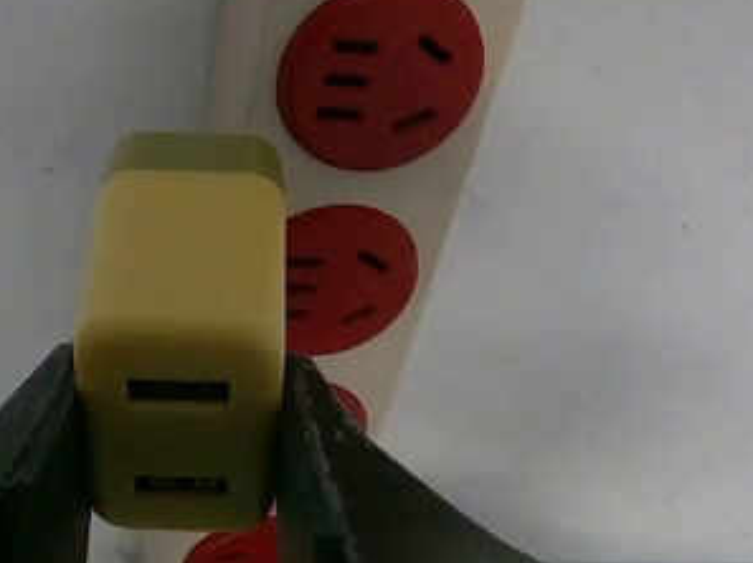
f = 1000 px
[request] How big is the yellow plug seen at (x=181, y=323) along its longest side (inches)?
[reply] Approx. 2.3 in.
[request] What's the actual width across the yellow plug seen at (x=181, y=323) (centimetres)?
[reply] Approx. 2.7 cm.
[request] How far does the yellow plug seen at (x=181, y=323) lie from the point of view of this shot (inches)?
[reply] Approx. 5.1 in.
